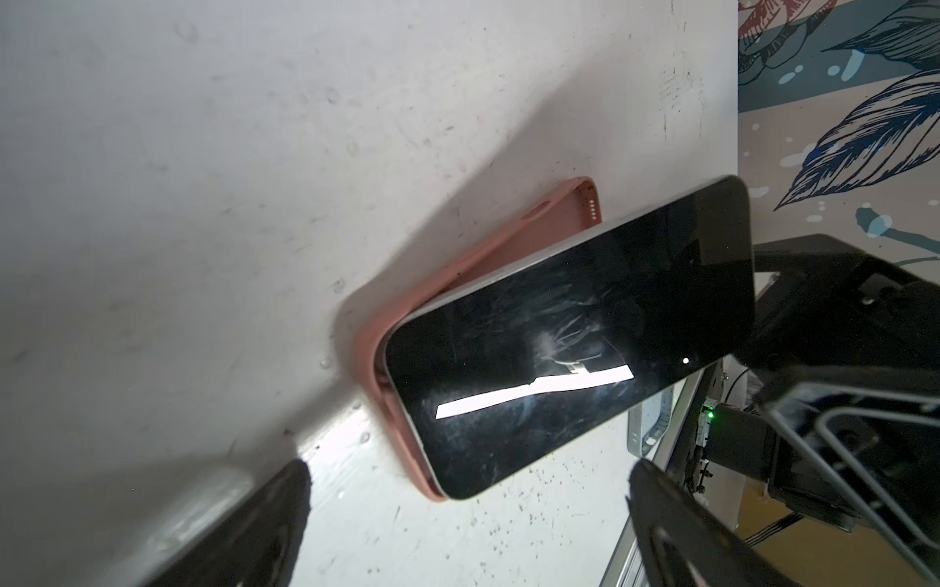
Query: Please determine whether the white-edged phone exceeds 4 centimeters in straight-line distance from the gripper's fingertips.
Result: yes
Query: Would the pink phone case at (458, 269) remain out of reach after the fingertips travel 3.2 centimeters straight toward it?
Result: yes
